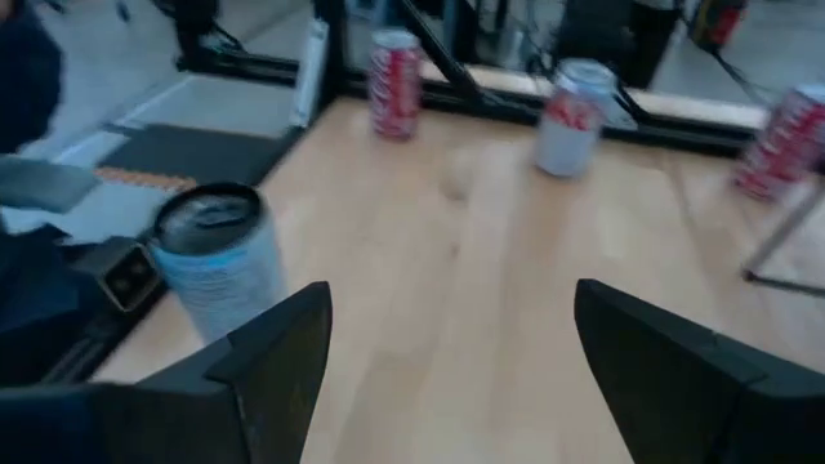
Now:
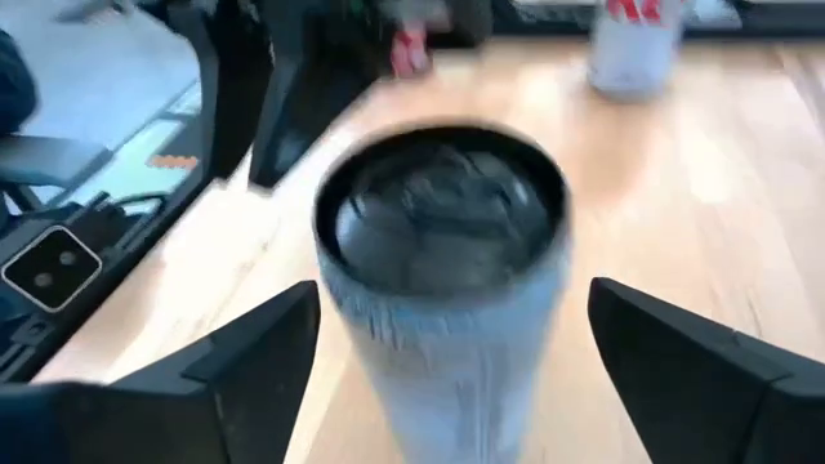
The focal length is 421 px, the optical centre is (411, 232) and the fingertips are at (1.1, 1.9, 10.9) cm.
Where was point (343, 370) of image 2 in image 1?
[360, 381]
